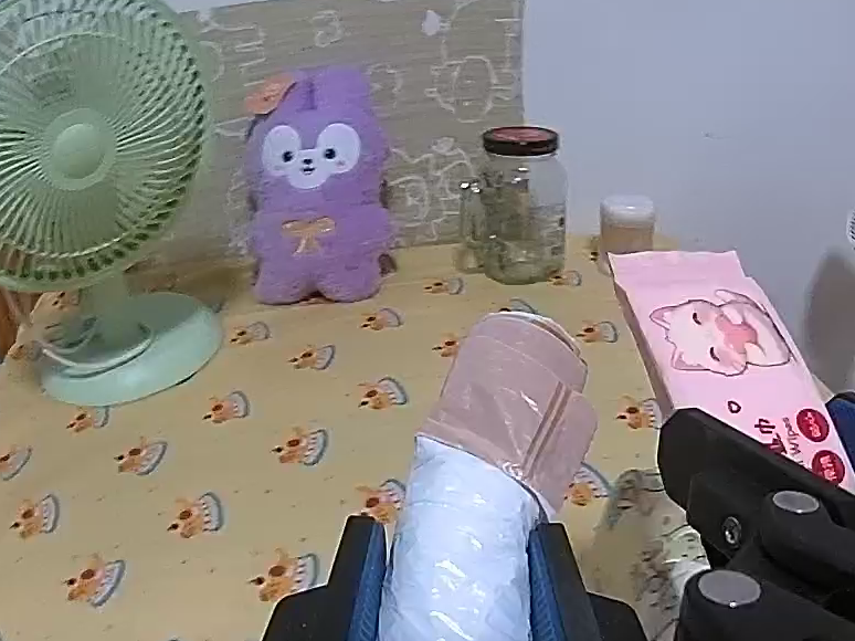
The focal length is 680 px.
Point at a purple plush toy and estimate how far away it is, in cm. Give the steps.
Location: (315, 158)
Edges: (252, 190), (381, 181)
Size in the image = √((381 − 252)² + (190 − 181)²) = 129 px
Actual size ≈ 12.2 cm
Distance = focal length × actual size / size in the image = 680 × 12.2 / 129 = 64.3 cm
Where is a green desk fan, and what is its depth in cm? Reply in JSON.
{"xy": [63, 118], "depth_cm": 35.9}
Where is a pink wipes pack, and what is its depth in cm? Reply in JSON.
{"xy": [714, 343], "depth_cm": 15.2}
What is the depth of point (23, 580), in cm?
34.0
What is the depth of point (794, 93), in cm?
72.3
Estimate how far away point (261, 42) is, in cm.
61.0
